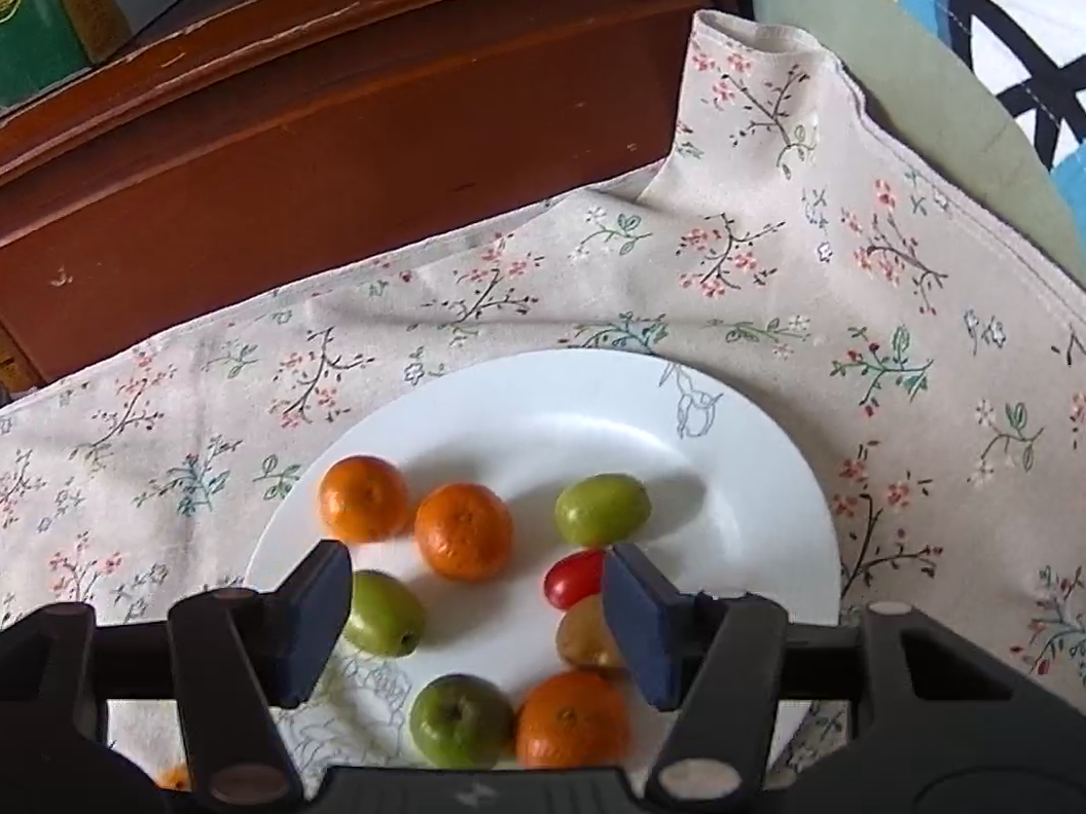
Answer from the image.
<question>Which has the lower depth value, the large orange located at [463, 524] or the white plate?</question>
<answer>large orange</answer>
<question>Between the smaller orange located at [360, 492] and the red tomato, which is further from where the shot was taken?</question>
<answer>smaller orange</answer>
<question>How far away does the oval green fruit located at [600, 511] sit from the point where this was shot (cm)? Number only.</question>
<answer>24.1</answer>
<question>For a two-finger grasp, how wide is the large orange located at [463, 524] (cm)? Number only.</question>
<answer>3.2</answer>
